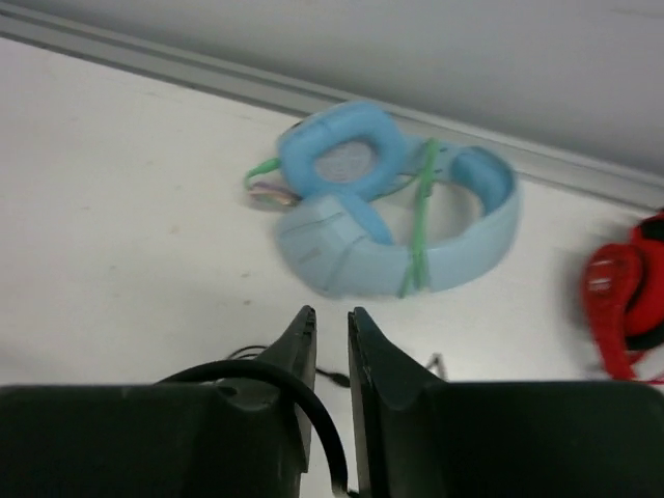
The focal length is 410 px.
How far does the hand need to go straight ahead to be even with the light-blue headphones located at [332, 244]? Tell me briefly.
12.8cm along the approach axis.

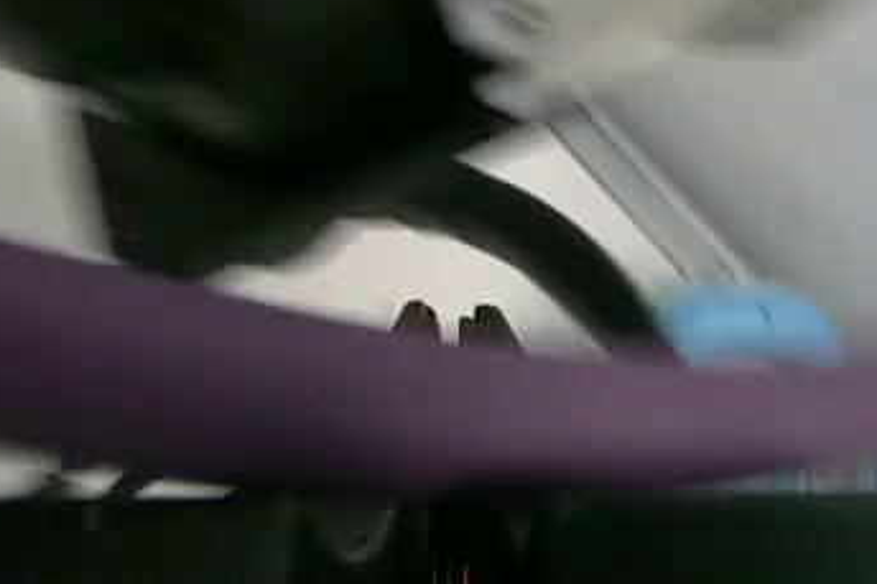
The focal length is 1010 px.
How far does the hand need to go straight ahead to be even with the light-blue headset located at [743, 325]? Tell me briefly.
18.5cm along the approach axis.

